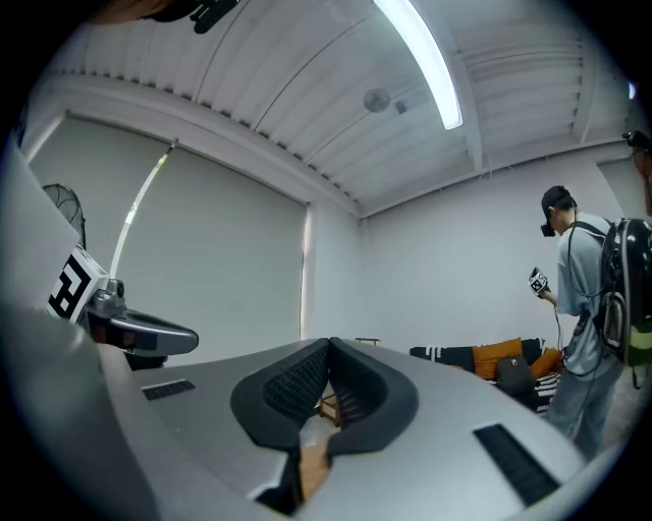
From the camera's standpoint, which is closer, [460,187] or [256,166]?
[256,166]

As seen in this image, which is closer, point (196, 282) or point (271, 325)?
point (196, 282)

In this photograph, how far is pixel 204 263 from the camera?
3.763ft

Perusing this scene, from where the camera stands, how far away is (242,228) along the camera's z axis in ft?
4.817

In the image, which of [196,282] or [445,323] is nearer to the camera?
[196,282]

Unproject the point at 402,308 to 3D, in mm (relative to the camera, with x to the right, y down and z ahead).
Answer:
(1071, 692, 2058)

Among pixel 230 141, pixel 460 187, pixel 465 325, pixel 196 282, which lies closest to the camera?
pixel 196 282

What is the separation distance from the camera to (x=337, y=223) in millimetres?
2317

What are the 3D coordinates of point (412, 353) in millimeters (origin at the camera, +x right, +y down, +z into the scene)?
(1122, 1250, 1754)

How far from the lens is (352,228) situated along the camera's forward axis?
262.5cm

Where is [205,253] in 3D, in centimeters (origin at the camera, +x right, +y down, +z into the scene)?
(-110.2, -6.5, 116.4)

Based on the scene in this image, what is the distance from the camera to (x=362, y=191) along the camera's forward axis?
243.4cm

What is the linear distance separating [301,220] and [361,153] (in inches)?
47.10

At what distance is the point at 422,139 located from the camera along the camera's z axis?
142.3cm

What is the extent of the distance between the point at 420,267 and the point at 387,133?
70.21 inches

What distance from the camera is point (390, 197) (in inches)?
92.70

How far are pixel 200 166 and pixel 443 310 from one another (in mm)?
3303

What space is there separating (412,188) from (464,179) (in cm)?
79.8

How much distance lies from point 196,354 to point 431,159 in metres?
3.388

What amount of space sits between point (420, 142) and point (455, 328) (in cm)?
235.0

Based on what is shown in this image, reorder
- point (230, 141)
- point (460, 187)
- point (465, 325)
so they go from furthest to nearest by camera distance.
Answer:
point (460, 187) > point (465, 325) > point (230, 141)

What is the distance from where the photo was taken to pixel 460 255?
1655 millimetres

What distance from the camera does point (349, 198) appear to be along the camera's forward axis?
255.2cm
